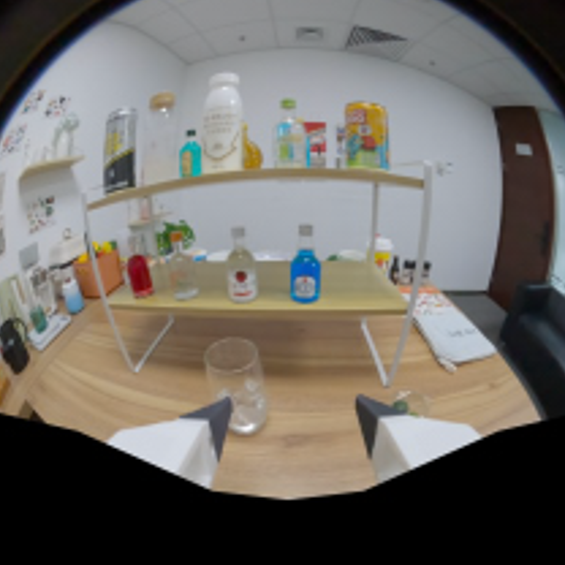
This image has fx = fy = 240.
1. Kindly provide the distance between the tall white bottle at [224, 120] and the red bottle at [139, 272]. No need to be exact.
about 10 inches
2. the depth at the yellow box at [365, 134]? No need to be exact.
about 9 inches
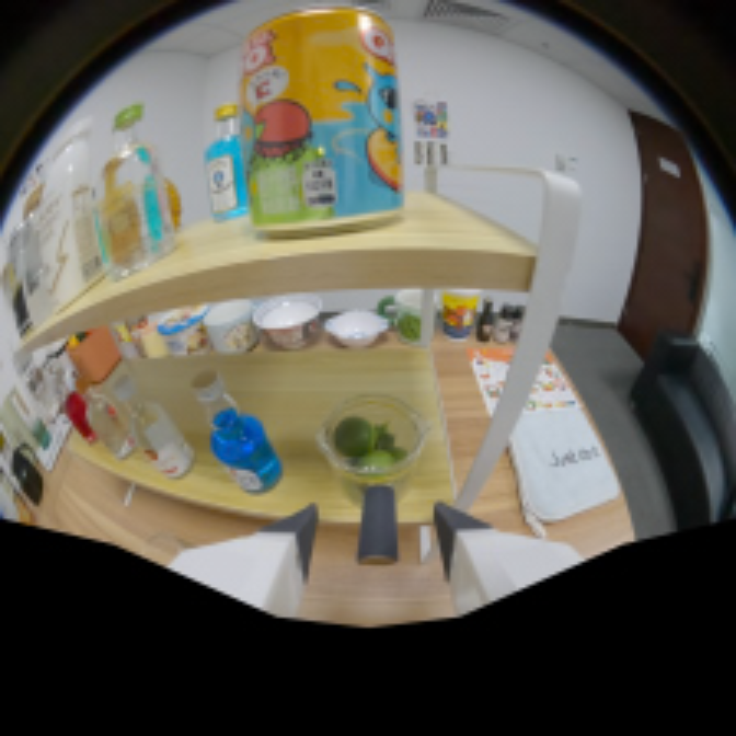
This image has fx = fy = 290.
3. Kindly provide the distance between the lime bowl at [372, 441] and the shelf at [330, 254]. No need to be exact.
about 5 inches
4. the depth at the lime bowl at [372, 441]? No need to be exact.
about 7 inches
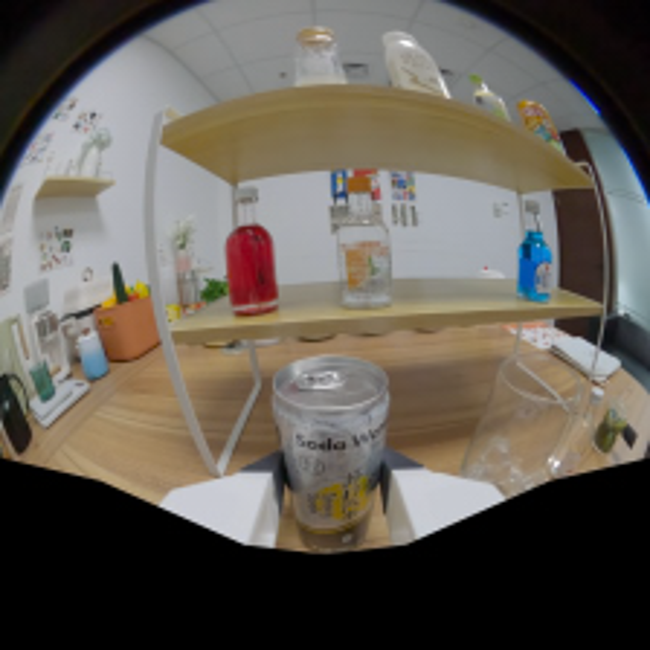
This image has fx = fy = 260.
5. Kindly provide the distance between the orange label at [364, 262] and the red-liquid bottle at [251, 259]. No need to be exact.
about 3 inches
6. the depth at the two-level wooden shelf at [436, 309]? No need to be exact.
about 7 inches
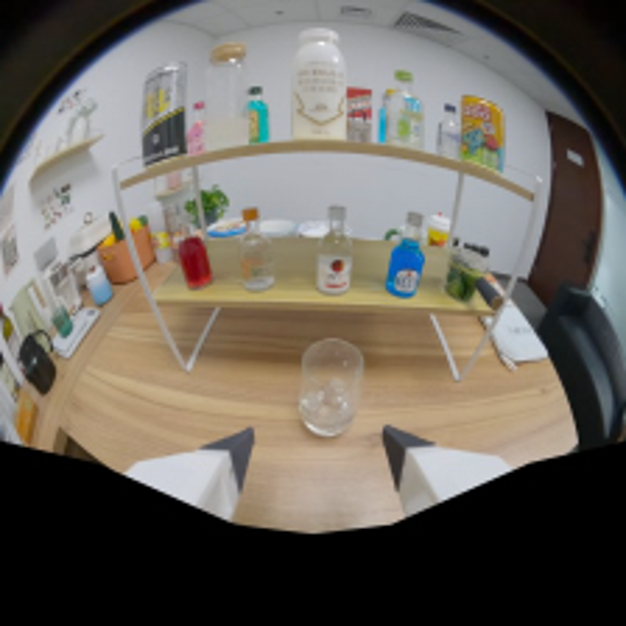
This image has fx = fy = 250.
7. Kindly provide the distance between the bench at [169, 406] and the shelf at [300, 292]. No need to be exact.
about 11 inches
8. the depth at the bench at [169, 406]? No need to be exact.
about 13 inches
